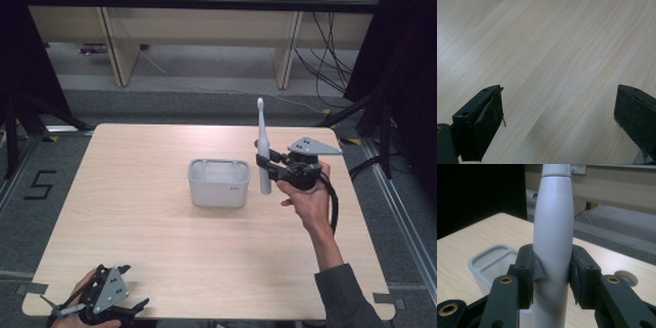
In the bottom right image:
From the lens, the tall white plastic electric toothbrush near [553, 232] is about 8.6 cm away.
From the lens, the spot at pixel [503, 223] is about 57.3 cm away.
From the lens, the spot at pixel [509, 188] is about 112.5 cm away.
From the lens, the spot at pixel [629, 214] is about 217.7 cm away.
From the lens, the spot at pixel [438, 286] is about 32.8 cm away.
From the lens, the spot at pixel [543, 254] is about 8.9 cm away.
